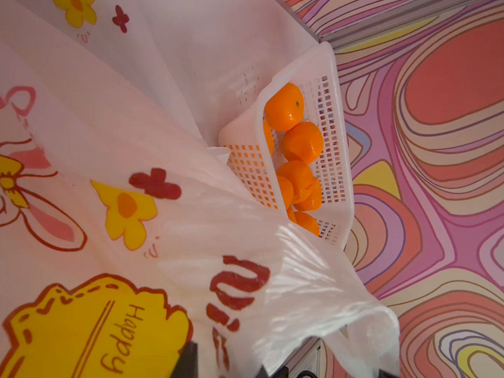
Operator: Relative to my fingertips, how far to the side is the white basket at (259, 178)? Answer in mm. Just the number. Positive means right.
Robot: +56
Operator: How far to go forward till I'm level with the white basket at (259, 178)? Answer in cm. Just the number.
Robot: 25.7
